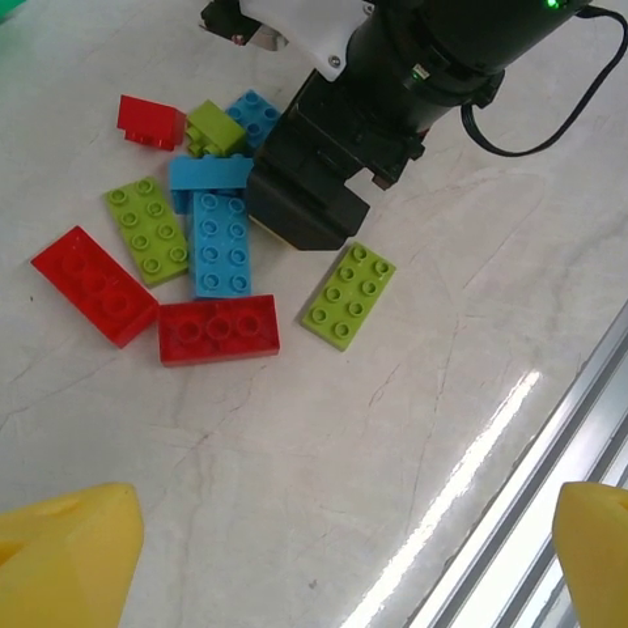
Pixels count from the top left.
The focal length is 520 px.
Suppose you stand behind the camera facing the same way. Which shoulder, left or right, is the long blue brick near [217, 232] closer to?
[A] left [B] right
[A]
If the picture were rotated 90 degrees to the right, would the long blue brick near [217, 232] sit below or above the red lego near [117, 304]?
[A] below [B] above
[A]
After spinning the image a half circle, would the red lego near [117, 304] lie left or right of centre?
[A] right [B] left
[A]
